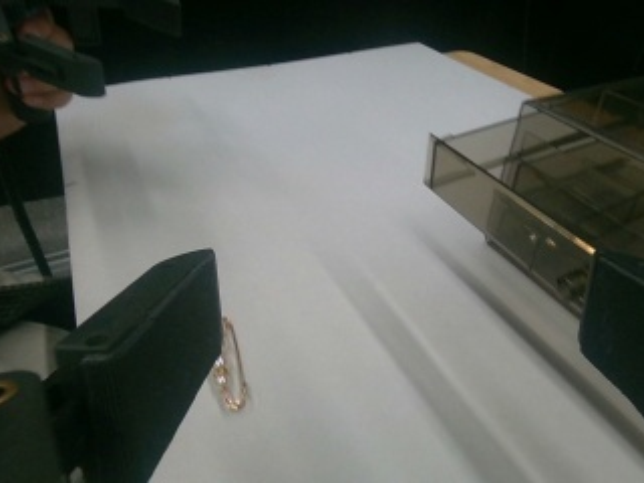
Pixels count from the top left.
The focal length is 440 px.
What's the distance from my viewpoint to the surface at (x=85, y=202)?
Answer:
0.350 m
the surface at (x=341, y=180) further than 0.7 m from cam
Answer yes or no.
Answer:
no
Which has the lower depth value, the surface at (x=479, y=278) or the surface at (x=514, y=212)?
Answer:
the surface at (x=514, y=212)
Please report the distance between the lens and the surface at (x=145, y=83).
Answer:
0.539 m
